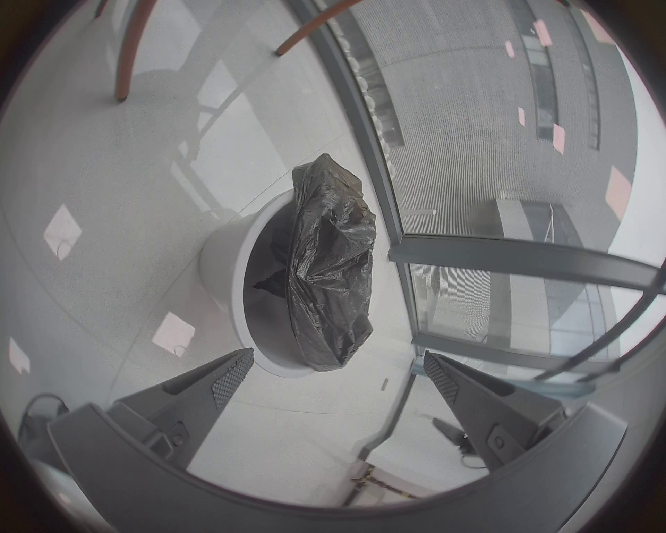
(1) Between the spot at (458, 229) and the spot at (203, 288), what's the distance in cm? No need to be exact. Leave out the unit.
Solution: 105
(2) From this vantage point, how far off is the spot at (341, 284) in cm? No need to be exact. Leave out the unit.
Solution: 15
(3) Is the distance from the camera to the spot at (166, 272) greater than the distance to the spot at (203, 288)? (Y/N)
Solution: N
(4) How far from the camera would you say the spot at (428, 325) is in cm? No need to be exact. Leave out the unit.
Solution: 167
